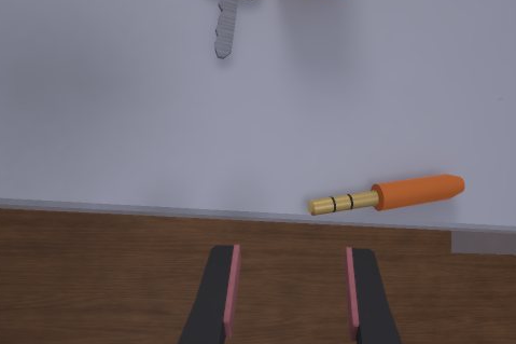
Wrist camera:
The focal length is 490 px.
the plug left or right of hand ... right
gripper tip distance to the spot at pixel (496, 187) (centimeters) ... 15
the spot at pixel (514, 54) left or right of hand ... right
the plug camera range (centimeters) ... 20
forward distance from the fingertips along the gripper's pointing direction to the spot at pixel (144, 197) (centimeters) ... 6
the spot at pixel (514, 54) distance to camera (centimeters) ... 24
